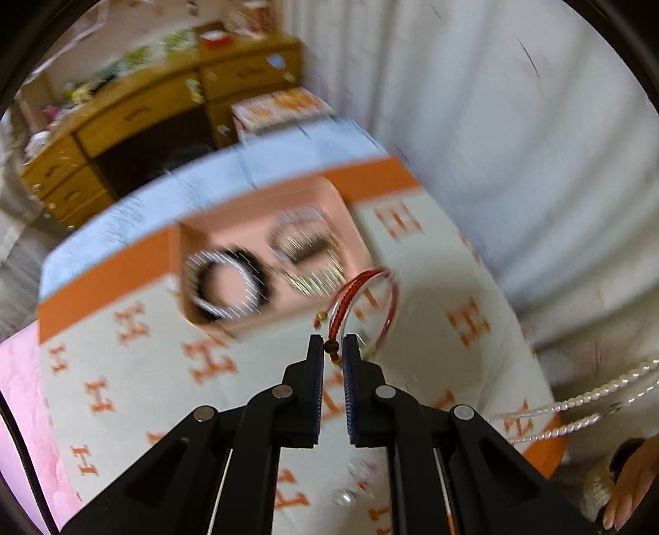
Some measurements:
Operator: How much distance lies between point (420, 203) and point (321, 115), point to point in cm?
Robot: Approximately 46.9 cm
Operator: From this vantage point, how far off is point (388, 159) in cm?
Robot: Approximately 35.5 cm
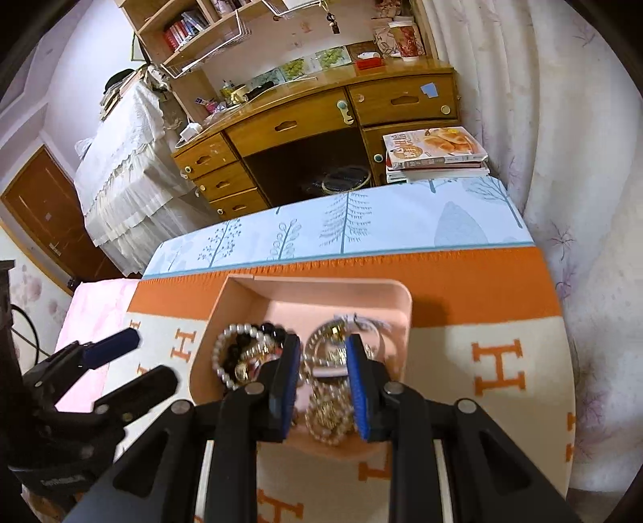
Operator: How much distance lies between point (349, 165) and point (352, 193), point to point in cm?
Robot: Approximately 91.7 cm
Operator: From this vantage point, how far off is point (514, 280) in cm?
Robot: Approximately 17.6 cm
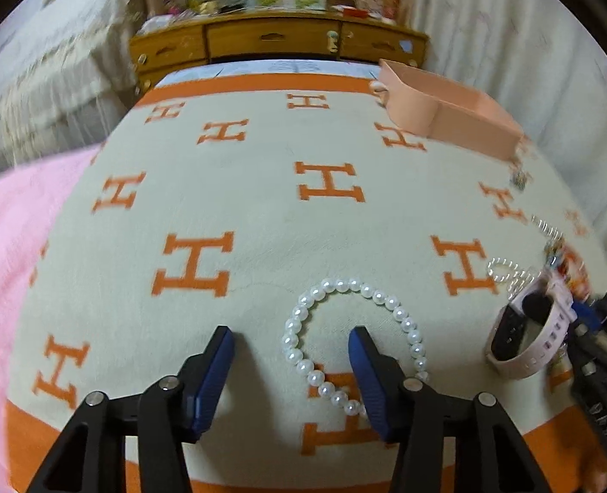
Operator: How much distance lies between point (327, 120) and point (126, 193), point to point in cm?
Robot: Approximately 19.9 cm
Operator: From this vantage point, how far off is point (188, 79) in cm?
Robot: Approximately 34.1 cm
